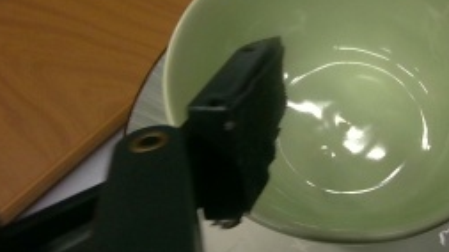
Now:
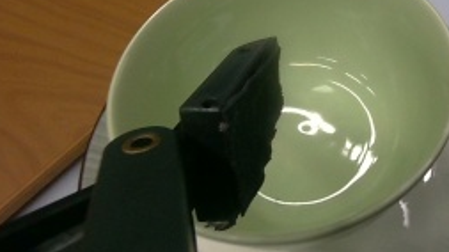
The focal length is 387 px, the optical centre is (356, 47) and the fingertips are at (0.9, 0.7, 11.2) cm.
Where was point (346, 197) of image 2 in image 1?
[389, 192]
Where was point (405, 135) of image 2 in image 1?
out of view
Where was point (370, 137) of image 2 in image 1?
[420, 132]
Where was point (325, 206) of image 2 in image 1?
[367, 199]
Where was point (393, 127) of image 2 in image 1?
[447, 121]
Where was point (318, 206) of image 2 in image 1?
[358, 198]
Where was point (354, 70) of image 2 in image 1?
[406, 62]
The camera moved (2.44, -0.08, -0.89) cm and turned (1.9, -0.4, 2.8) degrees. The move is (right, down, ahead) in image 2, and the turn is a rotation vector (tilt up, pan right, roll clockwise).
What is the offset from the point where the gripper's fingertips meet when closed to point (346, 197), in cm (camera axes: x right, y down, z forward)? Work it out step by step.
In image 1: (389, 192)
Lens distortion: small
With the camera's turn undone = (389, 192) rotated by (-1.9, 0.4, -2.8) degrees = (400, 205)
Parallax in x = 400 − 346 = 54 px
Pixels from centre = 400 − 356 = 44 px
Depth = (focal length × move right − pixels from centre × move ahead) ÷ parallax = (387 × 2.44 − 44 × (-0.89)) ÷ 54 = (944.28 − (-39.16)) ÷ 54 = 983.44 ÷ 54 = 18.2 cm
Right of the camera = (x − centre x) × depth ÷ focal length = (346 − 356) × 18.2 ÷ 387 = -0.5 cm
Down from the camera = (y − centre y) × depth ÷ focal length = (197 − 47) × 18.2 ÷ 387 = 7.1 cm
From the fingertips = (right, down, depth) − fingertips = (-0.5, 7.1, 18.2) − (0.9, 0.7, 11.2) = (-1.4, 6.4, 7.0) cm
Between the fingers? no
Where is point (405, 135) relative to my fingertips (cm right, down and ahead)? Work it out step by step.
In image 1: out of view, so can't triangulate
Depth ≈ 17.3 cm
Right of the camera = (x − centre x) × depth ÷ focal length = (405 − 356) × 17.3 ÷ 387 = 2.2 cm
Down from the camera = (y − centre y) × depth ÷ focal length = (135 − 47) × 17.3 ÷ 387 = 3.9 cm
From the fingertips = (right, down, depth) − fingertips = (2.2, 3.9, 17.3) − (0.9, 0.7, 11.2) = (1.3, 3.2, 6.1) cm
Between the fingers? no
